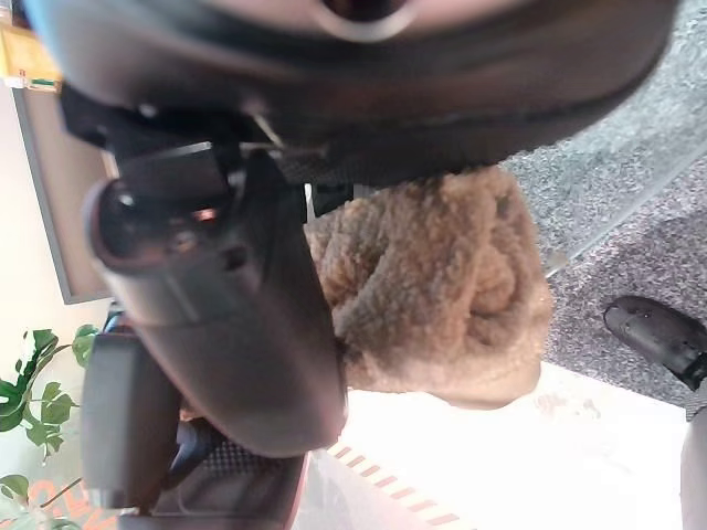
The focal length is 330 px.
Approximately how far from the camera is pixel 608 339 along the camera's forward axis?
0.508 metres

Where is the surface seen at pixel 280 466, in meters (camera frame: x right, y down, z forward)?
(-0.034, 0.093, 0.162)

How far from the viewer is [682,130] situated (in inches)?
15.64

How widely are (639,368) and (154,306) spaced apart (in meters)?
0.644

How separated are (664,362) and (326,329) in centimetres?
55.6

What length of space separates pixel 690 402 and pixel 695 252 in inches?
8.25

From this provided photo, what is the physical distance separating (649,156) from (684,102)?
66 mm

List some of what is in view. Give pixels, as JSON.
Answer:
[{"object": "cloth", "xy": [431, 287]}]

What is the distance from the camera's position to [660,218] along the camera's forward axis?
1.424ft

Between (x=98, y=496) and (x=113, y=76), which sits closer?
(x=113, y=76)

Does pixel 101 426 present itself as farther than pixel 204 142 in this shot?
Yes

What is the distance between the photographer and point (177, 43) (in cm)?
4.2

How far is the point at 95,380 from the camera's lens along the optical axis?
0.135m

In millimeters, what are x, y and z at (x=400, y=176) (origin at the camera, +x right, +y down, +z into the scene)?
(10, -21, 69)

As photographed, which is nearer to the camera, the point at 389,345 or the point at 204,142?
the point at 204,142

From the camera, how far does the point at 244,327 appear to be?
0.221 feet

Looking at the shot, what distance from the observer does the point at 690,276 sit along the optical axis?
16.83 inches

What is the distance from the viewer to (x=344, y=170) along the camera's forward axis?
0.065 meters
